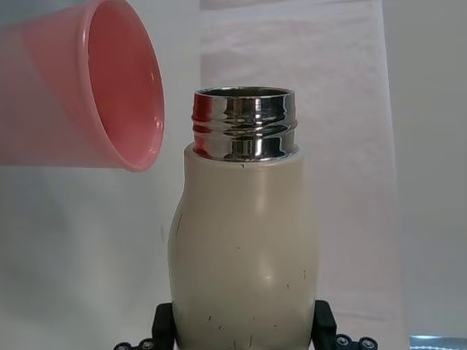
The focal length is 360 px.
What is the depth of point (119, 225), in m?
0.299
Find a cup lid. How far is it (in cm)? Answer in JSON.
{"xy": [74, 91], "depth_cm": 11.2}
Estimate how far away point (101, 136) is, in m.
0.120
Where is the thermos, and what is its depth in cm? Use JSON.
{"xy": [242, 266], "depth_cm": 13.0}
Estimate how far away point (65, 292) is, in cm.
22.5
